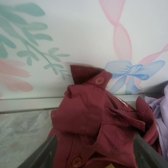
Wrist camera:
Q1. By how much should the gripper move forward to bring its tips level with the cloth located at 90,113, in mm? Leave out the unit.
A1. 22

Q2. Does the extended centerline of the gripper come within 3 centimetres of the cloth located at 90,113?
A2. Yes

